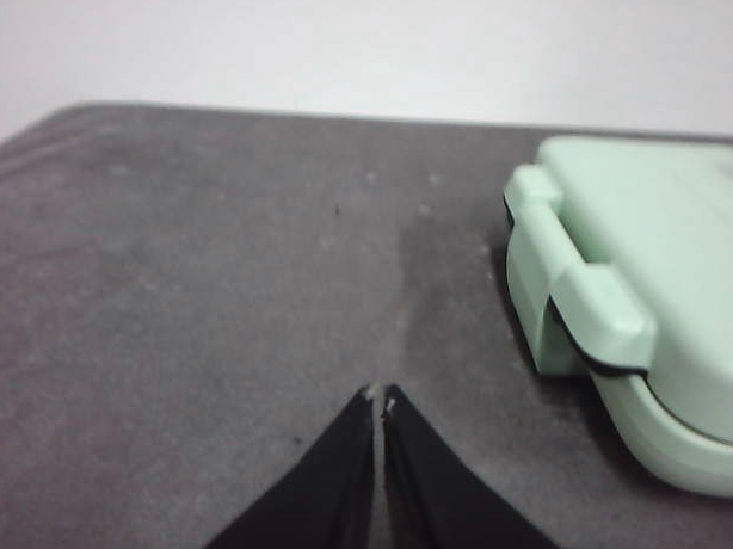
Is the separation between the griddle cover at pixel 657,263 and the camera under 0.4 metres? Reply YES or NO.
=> YES
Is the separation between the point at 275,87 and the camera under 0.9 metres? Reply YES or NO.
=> YES
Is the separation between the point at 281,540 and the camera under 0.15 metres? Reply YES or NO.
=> YES
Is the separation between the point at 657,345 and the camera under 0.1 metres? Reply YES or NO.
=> NO
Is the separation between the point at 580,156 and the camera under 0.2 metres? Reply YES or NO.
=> NO
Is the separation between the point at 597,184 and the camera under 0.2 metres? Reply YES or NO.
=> NO
